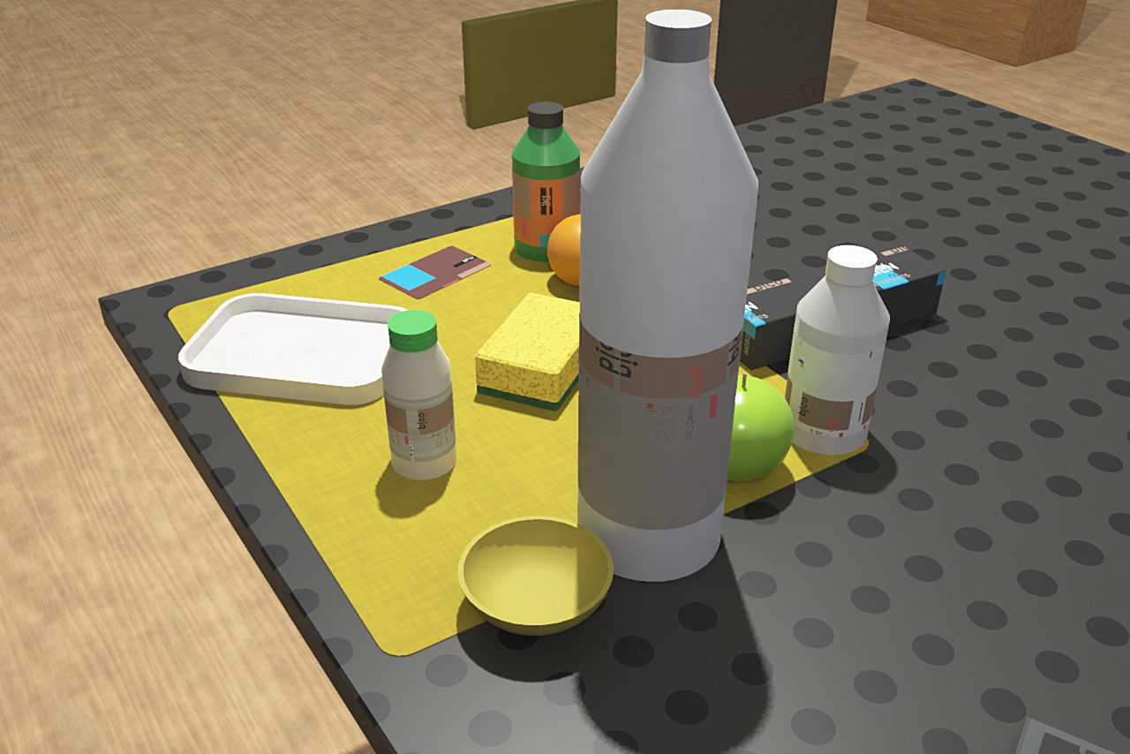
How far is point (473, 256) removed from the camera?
970mm

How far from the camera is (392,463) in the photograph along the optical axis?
0.72 meters

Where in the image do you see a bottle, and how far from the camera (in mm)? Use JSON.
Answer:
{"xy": [662, 310], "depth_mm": 531}

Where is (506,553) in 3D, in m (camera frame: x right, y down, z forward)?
(-0.034, 0.103, 0.635)

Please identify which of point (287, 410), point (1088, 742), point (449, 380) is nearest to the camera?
point (1088, 742)

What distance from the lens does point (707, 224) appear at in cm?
50.8

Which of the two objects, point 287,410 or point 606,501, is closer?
point 606,501

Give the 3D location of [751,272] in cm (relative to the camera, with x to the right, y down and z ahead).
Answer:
(16.3, -9.2, 94.9)

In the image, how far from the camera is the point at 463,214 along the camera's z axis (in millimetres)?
1047

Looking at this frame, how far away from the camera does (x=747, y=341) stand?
2.660 ft

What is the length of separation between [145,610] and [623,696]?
1.14 meters

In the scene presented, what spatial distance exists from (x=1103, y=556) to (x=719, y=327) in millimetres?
298

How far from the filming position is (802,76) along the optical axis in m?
2.87

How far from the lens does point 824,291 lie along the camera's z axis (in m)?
0.69

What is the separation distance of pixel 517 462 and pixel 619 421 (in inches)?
6.48

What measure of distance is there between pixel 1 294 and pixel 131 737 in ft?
4.19

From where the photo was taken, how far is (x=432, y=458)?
702mm
